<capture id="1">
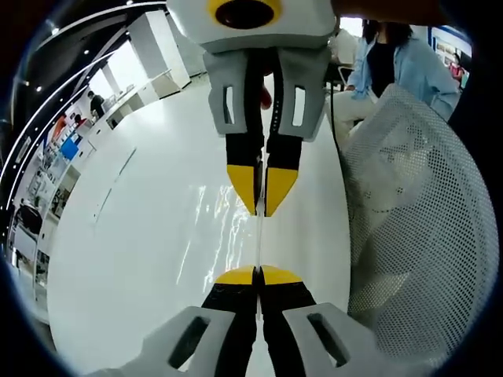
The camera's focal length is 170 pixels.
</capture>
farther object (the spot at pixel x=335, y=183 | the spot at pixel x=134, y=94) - the spot at pixel x=134, y=94
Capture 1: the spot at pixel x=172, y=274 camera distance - 19.5 cm
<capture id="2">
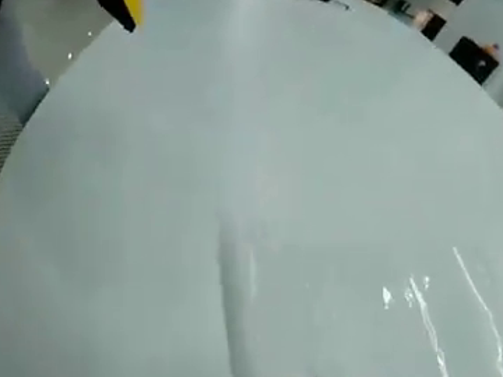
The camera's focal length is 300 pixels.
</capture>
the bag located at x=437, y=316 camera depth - 16.9 cm
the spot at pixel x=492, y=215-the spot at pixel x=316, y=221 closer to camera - the spot at pixel x=316, y=221
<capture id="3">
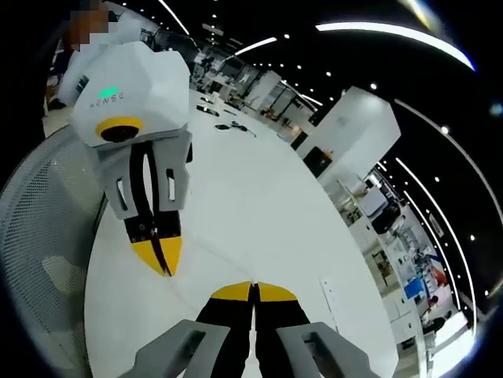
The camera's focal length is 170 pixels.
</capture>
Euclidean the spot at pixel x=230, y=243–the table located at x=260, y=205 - 20.5 cm
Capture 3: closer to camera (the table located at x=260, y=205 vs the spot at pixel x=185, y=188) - the spot at pixel x=185, y=188
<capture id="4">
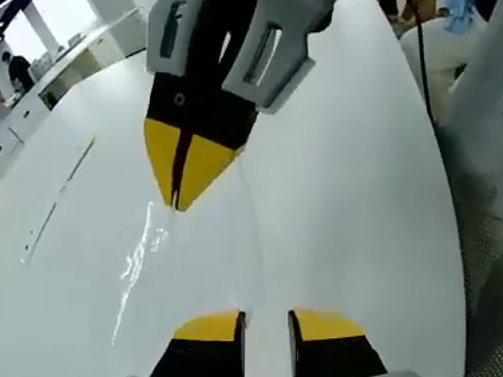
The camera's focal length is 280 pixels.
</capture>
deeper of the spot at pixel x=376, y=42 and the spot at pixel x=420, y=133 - the spot at pixel x=376, y=42
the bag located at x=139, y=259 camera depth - 27.7 cm
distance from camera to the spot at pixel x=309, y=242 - 22.3 cm
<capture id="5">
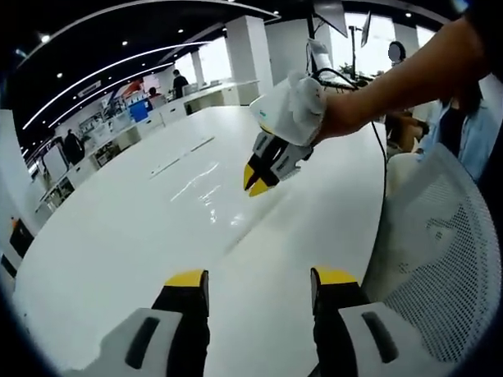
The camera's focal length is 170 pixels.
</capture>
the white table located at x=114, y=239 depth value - 29.7 cm
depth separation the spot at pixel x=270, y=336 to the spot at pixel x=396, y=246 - 4.3 cm
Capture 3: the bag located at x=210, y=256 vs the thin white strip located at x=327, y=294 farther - the thin white strip
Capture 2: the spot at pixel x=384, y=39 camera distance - 70.6 cm
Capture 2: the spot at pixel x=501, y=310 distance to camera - 18.3 cm
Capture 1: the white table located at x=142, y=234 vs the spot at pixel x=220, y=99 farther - the white table located at x=142, y=234
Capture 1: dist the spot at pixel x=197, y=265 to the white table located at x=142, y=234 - 13.8 cm
